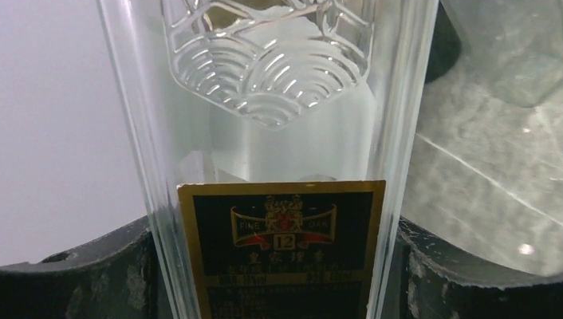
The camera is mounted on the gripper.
Relative to the camera, the spot at pixel (542, 88) sits at a depth of 27.0 centimetres.
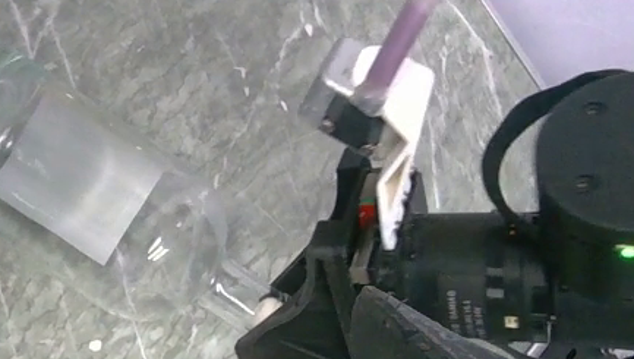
Relative to the camera, the spot at pixel (255, 72) sits at a depth of 48.3 centimetres.
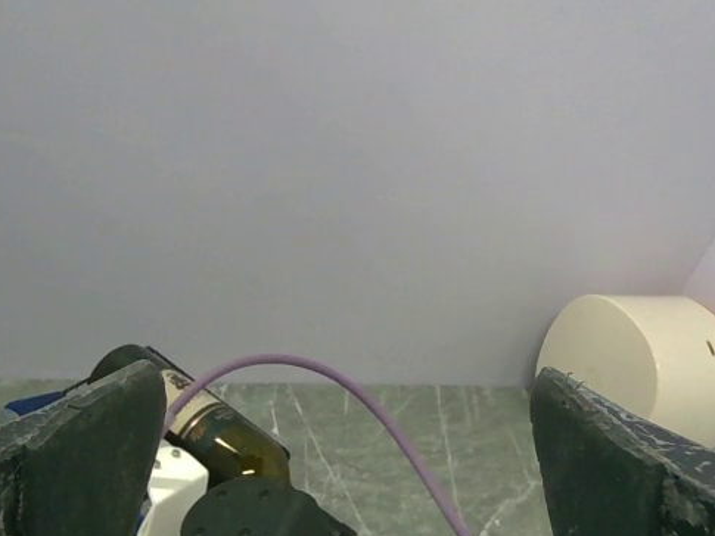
Relative to the camera, the spot at pixel (37, 89) sits at a depth of 62.6 centimetres.
